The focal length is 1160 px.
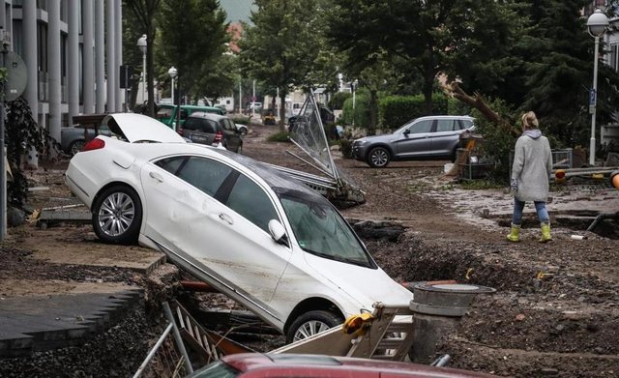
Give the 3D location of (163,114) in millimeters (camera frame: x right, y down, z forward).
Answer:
(-6009, -3075, 47906)

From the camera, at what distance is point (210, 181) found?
40.5ft

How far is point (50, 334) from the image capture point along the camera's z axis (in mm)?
8266

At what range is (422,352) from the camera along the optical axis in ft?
30.3

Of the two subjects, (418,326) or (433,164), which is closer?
(418,326)

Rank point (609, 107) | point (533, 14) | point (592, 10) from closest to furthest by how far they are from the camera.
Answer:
point (609, 107), point (592, 10), point (533, 14)

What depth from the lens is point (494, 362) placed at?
905 cm

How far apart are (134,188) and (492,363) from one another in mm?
5334

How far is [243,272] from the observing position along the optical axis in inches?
444

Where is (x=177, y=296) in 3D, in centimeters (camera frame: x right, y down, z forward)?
(-143, 117, 1261)

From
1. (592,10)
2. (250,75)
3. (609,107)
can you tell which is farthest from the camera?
(250,75)

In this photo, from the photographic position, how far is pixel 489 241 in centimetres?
1588

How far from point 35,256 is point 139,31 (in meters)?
64.1

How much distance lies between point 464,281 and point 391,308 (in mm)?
4960

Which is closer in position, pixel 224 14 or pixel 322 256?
pixel 322 256

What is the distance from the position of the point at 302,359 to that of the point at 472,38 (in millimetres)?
39013

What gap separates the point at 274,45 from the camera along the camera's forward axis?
2736 inches

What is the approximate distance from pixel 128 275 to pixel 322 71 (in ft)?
196

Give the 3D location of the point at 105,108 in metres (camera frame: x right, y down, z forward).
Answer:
(-8.90, -3.51, 50.72)

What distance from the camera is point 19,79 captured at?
46.0 ft

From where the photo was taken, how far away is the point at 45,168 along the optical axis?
3142 cm

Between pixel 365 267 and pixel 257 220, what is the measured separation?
1177 mm

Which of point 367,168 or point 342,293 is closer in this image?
point 342,293
